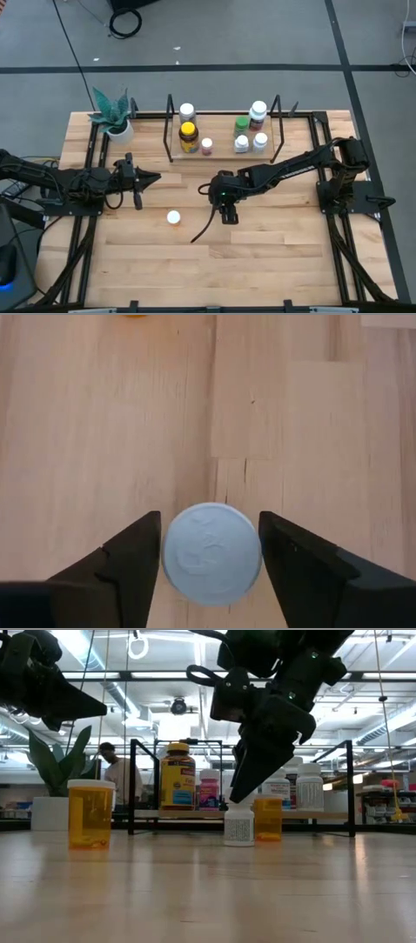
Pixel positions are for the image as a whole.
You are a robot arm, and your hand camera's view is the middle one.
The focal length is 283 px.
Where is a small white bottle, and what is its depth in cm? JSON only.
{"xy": [211, 553], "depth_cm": 8.9}
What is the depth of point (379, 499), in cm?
16.2
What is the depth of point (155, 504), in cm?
16.1
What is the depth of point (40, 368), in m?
0.175
